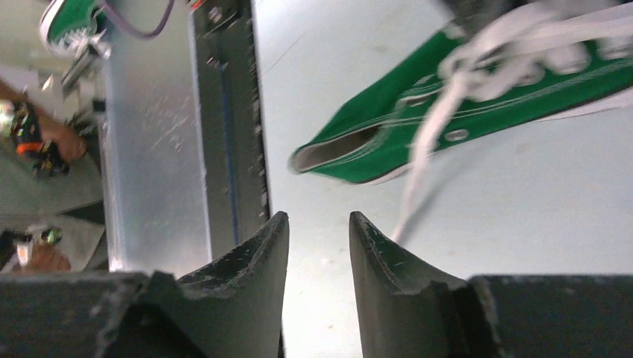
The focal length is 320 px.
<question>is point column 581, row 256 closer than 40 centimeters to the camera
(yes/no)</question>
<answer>Yes.</answer>
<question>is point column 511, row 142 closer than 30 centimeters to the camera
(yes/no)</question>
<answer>Yes.</answer>
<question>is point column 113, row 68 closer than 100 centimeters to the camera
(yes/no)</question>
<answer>Yes.</answer>
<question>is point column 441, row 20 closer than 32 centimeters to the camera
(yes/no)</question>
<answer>Yes.</answer>
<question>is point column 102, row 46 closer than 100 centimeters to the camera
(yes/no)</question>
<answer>Yes.</answer>
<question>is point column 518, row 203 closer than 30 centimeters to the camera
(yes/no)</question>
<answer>Yes.</answer>
